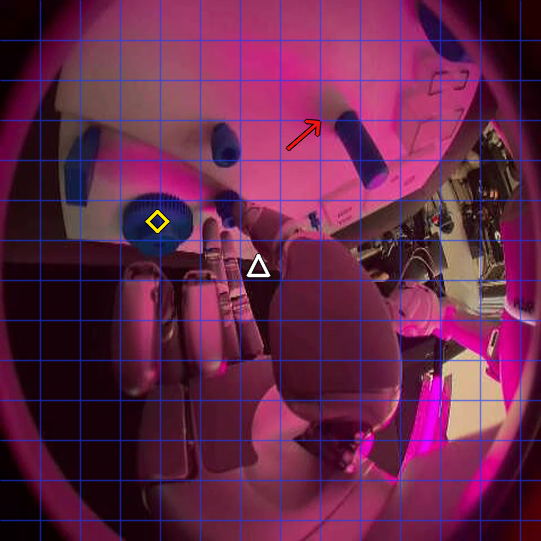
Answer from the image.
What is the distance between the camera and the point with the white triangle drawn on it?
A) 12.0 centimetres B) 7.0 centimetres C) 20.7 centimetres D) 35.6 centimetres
D
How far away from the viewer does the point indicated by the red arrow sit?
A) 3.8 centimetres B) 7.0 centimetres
B
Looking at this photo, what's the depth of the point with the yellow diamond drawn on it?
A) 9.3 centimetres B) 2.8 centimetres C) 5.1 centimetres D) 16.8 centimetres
A
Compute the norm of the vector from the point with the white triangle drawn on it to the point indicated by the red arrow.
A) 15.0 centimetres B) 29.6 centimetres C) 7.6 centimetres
B
